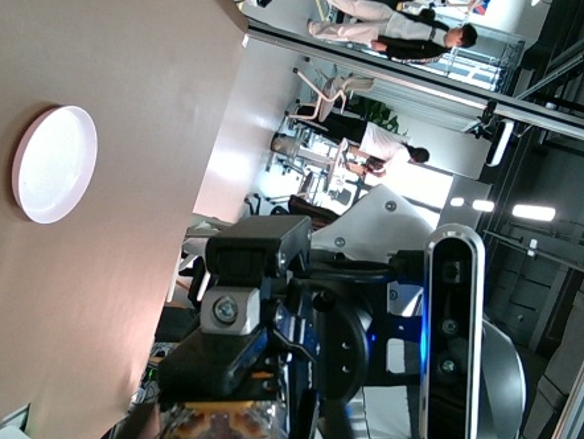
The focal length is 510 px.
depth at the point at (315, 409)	179mm
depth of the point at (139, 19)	901mm
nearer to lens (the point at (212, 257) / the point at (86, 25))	the point at (212, 257)
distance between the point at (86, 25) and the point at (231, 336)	769mm
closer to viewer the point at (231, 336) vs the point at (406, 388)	the point at (231, 336)
